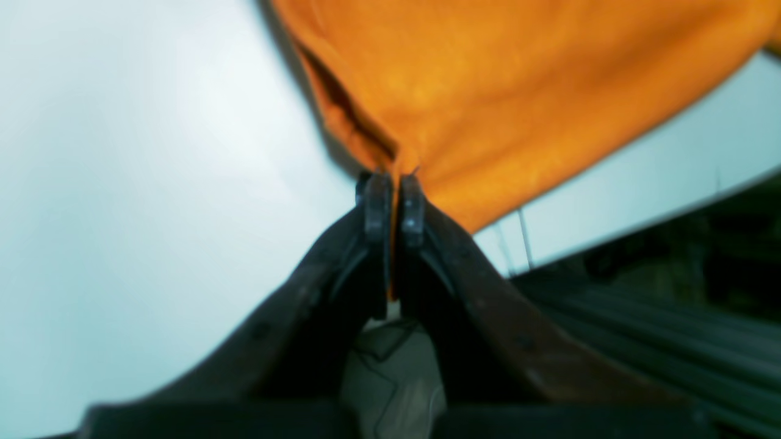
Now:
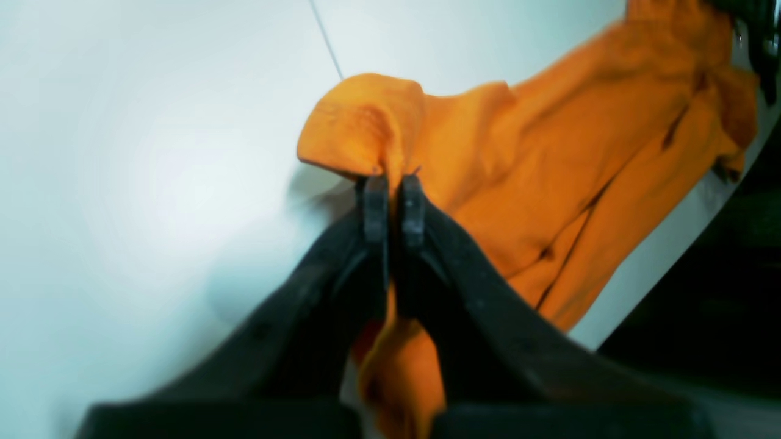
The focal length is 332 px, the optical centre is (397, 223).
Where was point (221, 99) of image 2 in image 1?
out of view
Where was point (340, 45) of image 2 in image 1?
out of view
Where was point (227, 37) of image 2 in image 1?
out of view
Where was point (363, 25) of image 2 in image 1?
out of view
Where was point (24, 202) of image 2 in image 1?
out of view
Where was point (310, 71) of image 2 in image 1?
out of view
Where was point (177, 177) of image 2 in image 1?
out of view
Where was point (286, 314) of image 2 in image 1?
on the gripper
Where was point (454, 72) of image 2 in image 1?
out of view
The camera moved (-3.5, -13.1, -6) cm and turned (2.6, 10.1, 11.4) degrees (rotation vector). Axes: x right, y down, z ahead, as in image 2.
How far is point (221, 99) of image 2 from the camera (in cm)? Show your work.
In image 1: out of view, so can't triangulate
Depth by eye ≈ 14.1 cm
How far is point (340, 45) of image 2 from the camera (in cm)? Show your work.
In image 1: out of view, so can't triangulate
Depth by eye ≈ 16.4 cm
